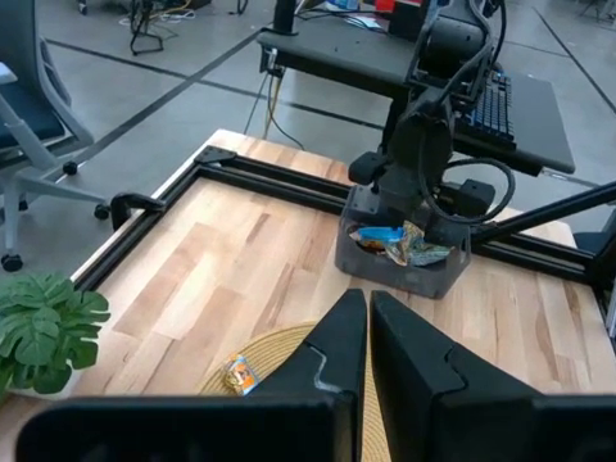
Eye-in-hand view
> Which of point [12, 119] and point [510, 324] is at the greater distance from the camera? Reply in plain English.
Checking point [12, 119] against point [510, 324], the farther from the camera turns out to be point [12, 119].
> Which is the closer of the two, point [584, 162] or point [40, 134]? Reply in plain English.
Measured from the camera, the closer of point [584, 162] and point [40, 134] is point [40, 134].
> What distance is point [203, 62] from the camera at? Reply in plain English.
The distance from the camera to point [203, 62] is 10.7 feet.
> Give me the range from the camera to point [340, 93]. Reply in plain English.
The z-distance from the camera to point [340, 93] is 10.7 feet.
